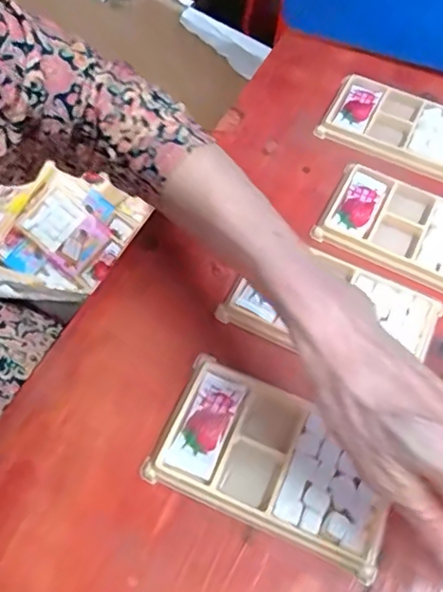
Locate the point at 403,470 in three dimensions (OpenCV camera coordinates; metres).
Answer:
(0.076, 0.072, 0.228)

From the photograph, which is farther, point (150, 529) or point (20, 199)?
point (20, 199)

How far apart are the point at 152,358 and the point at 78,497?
0.296 feet

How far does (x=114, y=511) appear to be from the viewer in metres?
0.319

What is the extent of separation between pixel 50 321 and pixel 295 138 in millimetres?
261

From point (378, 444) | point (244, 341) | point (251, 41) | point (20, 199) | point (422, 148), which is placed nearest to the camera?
point (378, 444)

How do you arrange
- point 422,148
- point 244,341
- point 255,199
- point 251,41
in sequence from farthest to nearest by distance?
point 251,41
point 422,148
point 244,341
point 255,199

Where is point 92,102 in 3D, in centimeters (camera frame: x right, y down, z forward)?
(-7.1, -10.8, 30.2)

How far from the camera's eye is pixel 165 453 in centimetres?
32.4

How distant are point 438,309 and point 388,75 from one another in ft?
0.798

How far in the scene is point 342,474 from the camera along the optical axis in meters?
0.319

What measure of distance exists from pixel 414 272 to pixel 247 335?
12.9 cm

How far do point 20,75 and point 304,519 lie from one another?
10.87 inches

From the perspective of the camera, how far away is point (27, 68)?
10.62 inches

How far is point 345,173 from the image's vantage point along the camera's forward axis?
428 mm

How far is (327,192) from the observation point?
427 mm

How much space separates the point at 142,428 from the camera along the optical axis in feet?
1.121

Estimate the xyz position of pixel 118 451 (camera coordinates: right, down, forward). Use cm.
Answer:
(-6.0, 9.0, 33.5)

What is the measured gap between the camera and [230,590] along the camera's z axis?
29.9 cm

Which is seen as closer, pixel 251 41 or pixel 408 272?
pixel 408 272

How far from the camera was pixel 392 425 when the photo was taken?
0.743 feet

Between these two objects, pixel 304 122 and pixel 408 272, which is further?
pixel 304 122

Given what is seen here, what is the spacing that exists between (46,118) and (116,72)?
4.9cm
